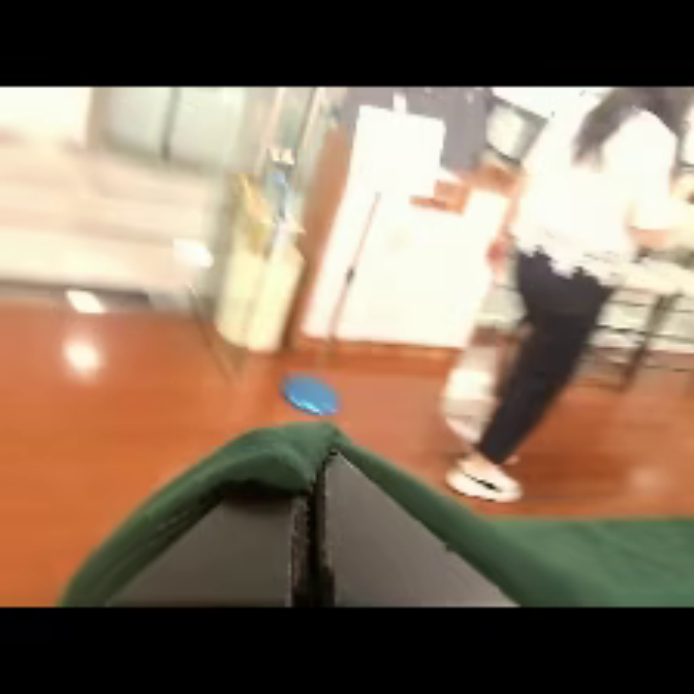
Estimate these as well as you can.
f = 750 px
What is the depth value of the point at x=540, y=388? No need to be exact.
1.88 m
